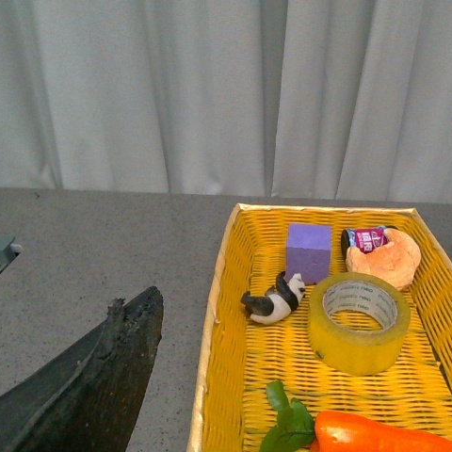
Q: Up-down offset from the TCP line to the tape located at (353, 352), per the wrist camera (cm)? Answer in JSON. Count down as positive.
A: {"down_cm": 22.4}
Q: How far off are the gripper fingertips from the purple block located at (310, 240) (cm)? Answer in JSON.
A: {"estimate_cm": 38.6}
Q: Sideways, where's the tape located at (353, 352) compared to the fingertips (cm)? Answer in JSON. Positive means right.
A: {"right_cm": 6.2}
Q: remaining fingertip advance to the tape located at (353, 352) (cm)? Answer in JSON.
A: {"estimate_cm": 18.4}
